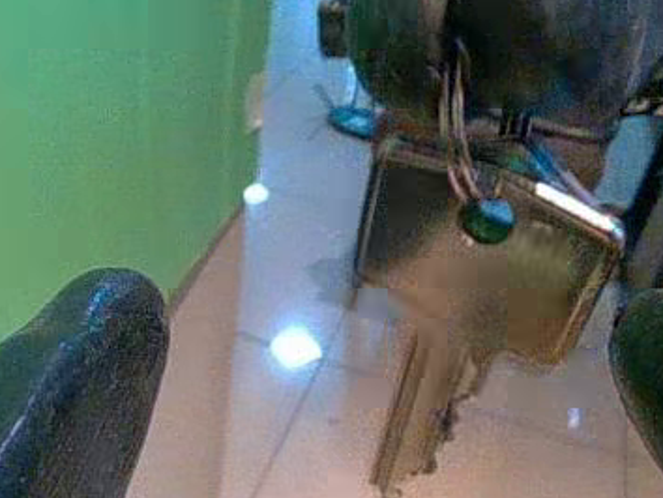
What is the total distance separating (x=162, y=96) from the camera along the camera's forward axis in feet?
1.33

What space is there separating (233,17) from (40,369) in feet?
1.41

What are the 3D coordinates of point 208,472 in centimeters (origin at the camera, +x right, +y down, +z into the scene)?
(-13.1, 23.9, 81.1)

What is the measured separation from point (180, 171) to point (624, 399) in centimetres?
38.4

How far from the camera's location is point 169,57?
399mm

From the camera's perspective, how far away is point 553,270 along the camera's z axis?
13.0 cm

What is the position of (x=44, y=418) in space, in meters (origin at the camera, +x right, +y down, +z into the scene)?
(-0.026, 0.015, 0.067)

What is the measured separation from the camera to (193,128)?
0.46 meters

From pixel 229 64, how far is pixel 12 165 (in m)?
0.22

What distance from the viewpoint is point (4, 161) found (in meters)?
0.29

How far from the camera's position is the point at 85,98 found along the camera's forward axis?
1.084 ft

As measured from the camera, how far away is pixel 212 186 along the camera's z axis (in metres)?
0.52

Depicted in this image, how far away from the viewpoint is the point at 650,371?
94mm

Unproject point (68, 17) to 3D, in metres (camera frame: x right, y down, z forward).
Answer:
(-0.105, -0.092, 0.304)

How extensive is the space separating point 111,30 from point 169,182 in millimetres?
122

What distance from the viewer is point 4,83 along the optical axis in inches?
10.90
